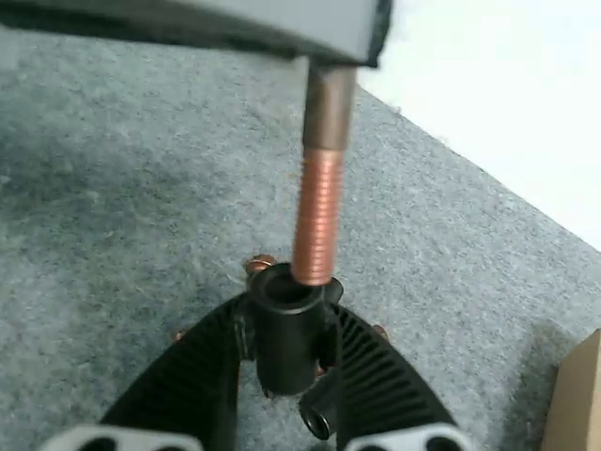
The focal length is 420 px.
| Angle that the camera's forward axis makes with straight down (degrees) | 49 |
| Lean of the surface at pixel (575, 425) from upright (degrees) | 2 |
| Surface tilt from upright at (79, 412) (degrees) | 90 |
